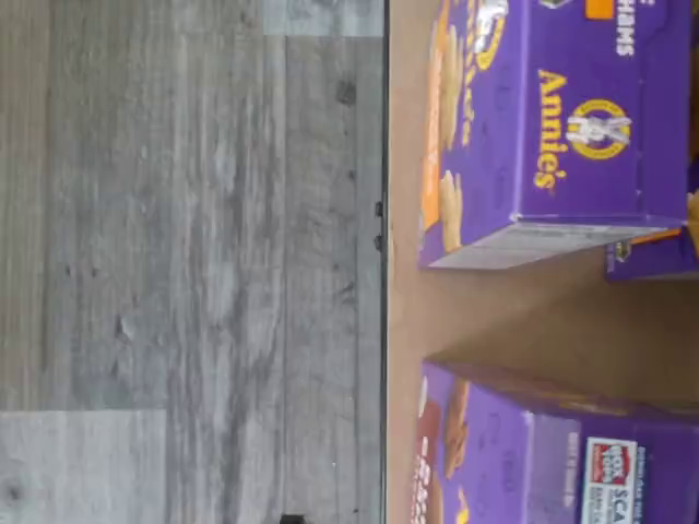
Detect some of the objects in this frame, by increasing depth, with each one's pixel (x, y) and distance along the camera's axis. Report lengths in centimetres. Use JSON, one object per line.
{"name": "purple cracker box", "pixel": [555, 127], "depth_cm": 17.2}
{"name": "purple cracker box", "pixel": [492, 447], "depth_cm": 19.7}
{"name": "purple cracker box", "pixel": [675, 253], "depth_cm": 29.5}

